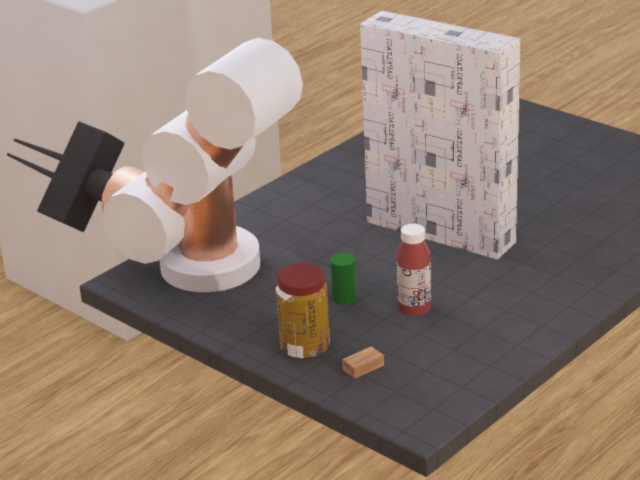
What distance is the cylinder at (343, 278) from the camera at (feet)? Return JSON.
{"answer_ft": 6.6}

What is the distance between the camera and the block at (363, 362) (feet)? Return JSON.
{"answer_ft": 6.2}

the depth at the spot at pixel (387, 195) (feet)? Return JSON.
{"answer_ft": 7.1}

